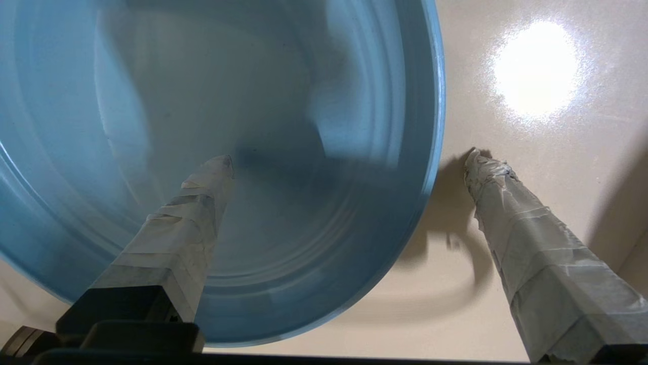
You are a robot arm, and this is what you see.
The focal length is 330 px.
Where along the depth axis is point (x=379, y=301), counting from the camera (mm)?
155 millimetres
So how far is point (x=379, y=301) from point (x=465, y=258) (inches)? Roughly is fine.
2 inches
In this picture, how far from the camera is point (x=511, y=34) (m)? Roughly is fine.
0.10 metres
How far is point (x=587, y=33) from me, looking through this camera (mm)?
99 millimetres
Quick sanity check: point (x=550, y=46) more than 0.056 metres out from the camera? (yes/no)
yes
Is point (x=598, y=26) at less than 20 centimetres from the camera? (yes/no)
yes
